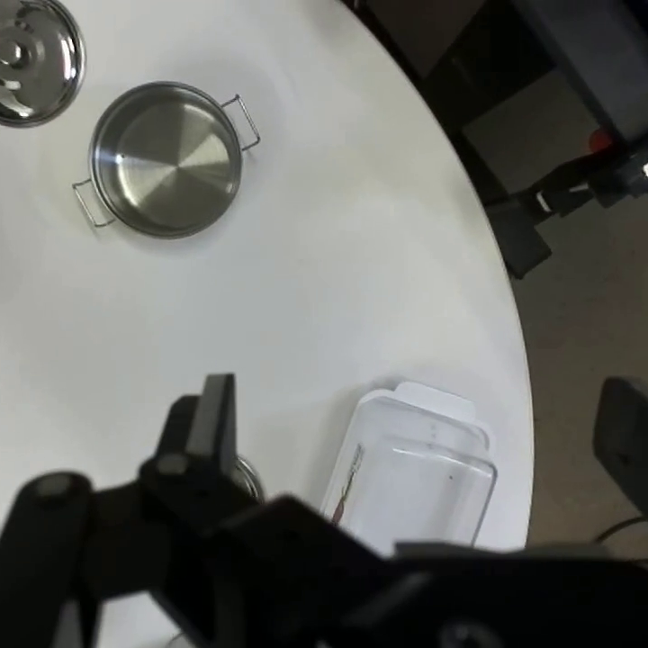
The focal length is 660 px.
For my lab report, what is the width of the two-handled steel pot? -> approx. 10.2 centimeters
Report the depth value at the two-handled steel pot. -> approx. 45.5 centimeters
